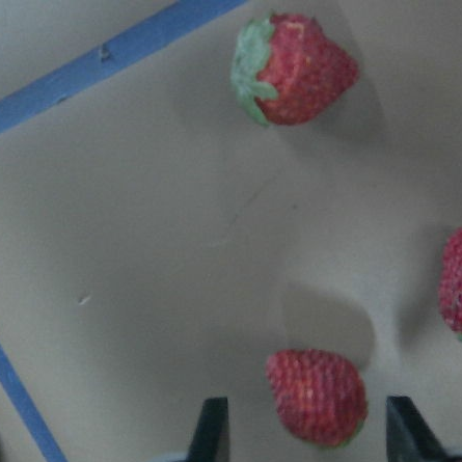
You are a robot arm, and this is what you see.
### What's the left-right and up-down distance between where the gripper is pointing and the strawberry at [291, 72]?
0.6 cm left, 10.8 cm up

